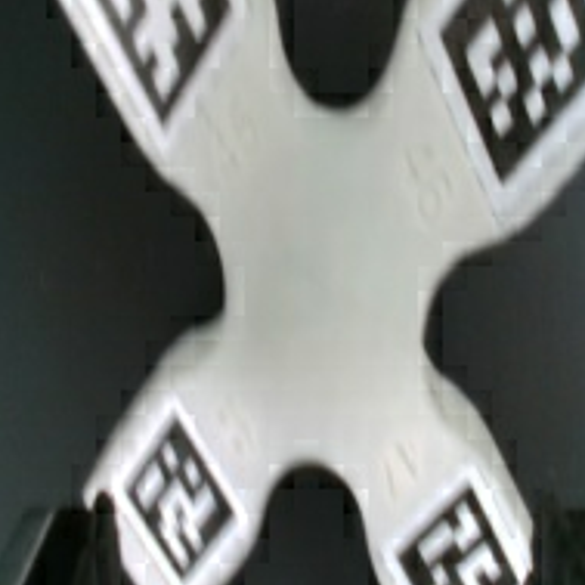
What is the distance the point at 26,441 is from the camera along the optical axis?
0.146 meters

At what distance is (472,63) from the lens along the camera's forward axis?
83mm

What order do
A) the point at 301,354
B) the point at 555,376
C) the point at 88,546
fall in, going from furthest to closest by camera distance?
the point at 555,376, the point at 301,354, the point at 88,546

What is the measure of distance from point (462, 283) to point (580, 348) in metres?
0.032

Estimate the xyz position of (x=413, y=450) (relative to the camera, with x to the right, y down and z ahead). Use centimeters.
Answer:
(2.6, 1.9, 10.5)

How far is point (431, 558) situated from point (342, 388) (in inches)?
1.25

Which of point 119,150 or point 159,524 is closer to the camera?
point 159,524

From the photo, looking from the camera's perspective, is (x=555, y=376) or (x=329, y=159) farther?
(x=555, y=376)

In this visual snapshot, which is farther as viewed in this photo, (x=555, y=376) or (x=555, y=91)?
(x=555, y=376)

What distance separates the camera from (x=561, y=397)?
0.429ft

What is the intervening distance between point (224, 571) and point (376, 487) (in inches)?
1.56

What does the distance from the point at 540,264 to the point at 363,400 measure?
2.46 inches

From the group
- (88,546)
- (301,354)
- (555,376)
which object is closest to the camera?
(88,546)

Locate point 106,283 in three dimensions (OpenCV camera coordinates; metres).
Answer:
(-0.055, -0.002, 0.147)

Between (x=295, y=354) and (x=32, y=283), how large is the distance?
0.301 feet

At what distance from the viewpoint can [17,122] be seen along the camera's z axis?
0.503 feet

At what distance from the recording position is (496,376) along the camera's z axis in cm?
13.3

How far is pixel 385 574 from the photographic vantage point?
114mm

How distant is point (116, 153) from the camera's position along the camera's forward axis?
0.149m

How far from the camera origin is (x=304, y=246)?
97mm

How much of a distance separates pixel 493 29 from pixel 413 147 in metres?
0.017

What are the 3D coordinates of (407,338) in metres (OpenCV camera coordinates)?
(0.023, 0.005, 0.099)

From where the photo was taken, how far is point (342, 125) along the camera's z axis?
0.297ft
